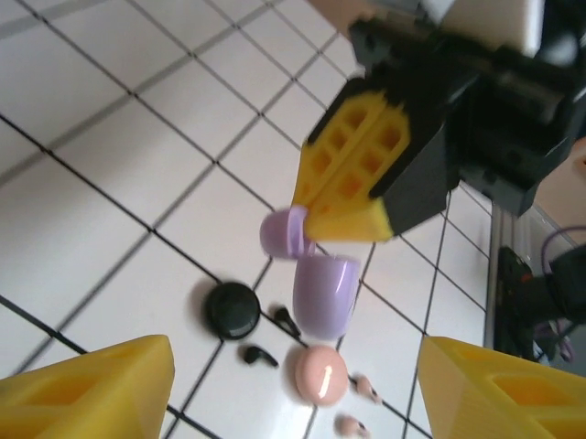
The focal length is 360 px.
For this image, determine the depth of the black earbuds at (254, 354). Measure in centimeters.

It's roughly 29.1 centimeters from the lens.

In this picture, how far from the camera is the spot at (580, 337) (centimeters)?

60.6 centimeters or so.

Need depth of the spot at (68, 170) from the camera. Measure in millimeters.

It's roughly 283 millimeters from the lens.

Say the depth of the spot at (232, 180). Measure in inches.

14.3 inches, roughly.

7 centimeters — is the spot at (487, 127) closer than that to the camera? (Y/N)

N

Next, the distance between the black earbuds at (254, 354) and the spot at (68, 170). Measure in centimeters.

Around 20.7 centimeters.

